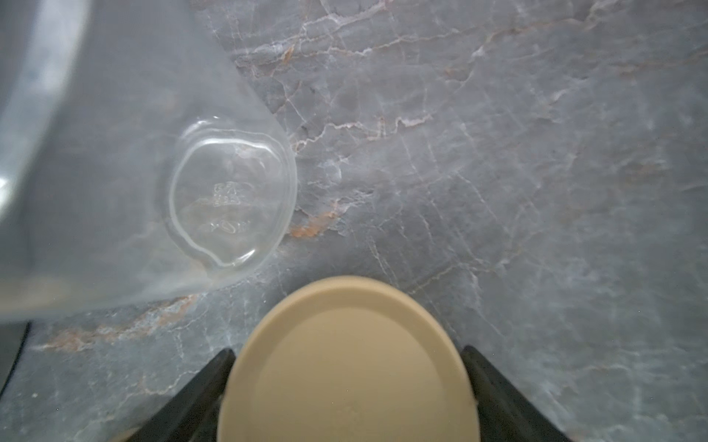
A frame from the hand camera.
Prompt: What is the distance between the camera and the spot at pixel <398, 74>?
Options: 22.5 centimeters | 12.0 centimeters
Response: 12.0 centimeters

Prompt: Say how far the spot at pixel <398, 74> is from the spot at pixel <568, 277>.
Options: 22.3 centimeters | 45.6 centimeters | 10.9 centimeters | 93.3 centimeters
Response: 10.9 centimeters

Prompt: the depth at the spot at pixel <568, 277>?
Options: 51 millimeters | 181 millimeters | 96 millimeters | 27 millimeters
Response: 96 millimeters

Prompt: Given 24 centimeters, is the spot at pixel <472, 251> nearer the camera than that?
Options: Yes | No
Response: Yes

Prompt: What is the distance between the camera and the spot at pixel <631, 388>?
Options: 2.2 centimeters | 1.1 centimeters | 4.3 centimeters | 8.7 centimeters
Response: 8.7 centimeters

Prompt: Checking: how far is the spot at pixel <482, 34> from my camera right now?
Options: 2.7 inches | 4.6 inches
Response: 4.6 inches

